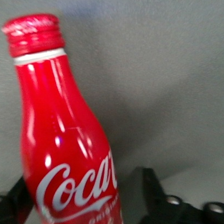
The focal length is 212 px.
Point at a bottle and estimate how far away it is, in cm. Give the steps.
Location: (63, 141)
Endpoints: (21, 133), (98, 121)
Span in the image = √((98 − 21)² + (133 − 121)²) = 78 px
True span ≈ 3.9 cm
Depth = focal length × true span / span in the image = 212 × 3.9 / 78 = 10.6 cm
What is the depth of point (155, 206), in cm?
10.4
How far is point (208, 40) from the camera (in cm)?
12.6
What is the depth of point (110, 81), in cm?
13.3
